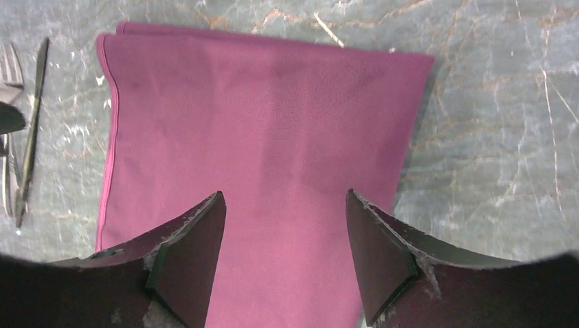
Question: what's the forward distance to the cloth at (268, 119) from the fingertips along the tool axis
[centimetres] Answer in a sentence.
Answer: The cloth at (268, 119) lies ahead of the gripper tips, along the gripper axis, by 7.4 cm.

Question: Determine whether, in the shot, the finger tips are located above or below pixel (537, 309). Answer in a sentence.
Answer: The finger tips appear above pixel (537, 309) in the shot.

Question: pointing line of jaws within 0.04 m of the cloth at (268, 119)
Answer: yes

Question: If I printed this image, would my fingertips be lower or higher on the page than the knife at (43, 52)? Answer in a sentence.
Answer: The fingertips are lower in the image.

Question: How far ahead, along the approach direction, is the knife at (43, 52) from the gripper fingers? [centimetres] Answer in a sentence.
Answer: The forward offset of the knife at (43, 52) from the gripper's fingertips along the tool axis is 19.8 cm.

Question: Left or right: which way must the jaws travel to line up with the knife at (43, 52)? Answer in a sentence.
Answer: To bring the tool in line with the knife at (43, 52), nudge it left.

